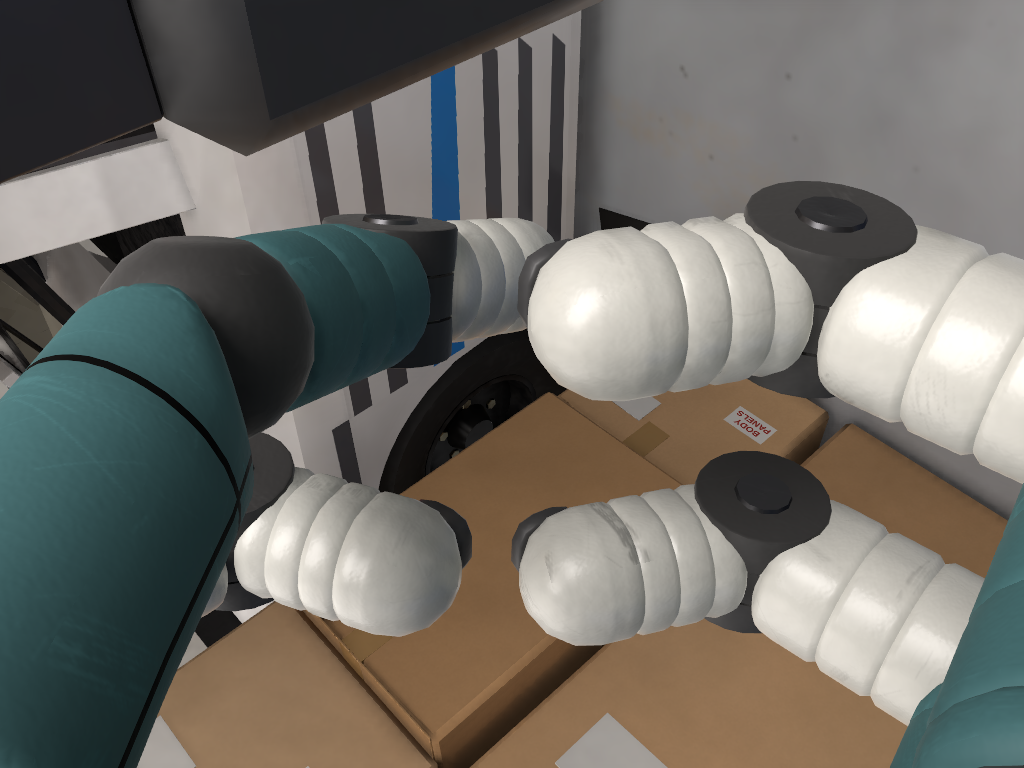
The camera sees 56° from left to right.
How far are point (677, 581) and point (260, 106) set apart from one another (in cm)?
33.2

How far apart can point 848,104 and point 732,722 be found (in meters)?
1.107

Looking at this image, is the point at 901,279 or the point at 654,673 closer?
the point at 901,279

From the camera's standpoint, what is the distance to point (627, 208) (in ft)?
7.511

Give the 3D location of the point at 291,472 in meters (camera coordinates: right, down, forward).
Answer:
(-0.026, 0.011, 0.115)

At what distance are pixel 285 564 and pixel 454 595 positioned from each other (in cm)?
2.0

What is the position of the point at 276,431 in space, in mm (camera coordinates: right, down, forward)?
(-504, 102, 2041)

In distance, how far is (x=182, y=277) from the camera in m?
0.078

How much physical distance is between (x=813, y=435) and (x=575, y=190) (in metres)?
0.839

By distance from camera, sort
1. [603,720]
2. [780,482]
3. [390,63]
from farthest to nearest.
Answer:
1. [603,720]
2. [390,63]
3. [780,482]

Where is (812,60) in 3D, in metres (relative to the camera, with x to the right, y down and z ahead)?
(0.541, -0.582, 1.717)

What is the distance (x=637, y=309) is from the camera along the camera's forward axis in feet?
0.273

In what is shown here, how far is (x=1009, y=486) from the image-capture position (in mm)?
1863

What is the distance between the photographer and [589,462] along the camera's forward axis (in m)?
1.978

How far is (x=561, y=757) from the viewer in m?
1.604

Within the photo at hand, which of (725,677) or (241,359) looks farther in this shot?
(725,677)

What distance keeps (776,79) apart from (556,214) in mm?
597

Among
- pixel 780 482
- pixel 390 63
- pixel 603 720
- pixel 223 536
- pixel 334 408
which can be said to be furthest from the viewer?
pixel 334 408

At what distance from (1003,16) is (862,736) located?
1173mm

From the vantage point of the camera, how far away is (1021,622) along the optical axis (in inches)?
2.19

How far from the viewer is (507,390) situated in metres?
2.656

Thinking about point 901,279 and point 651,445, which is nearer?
point 901,279

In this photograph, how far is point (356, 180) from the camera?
172.8 centimetres
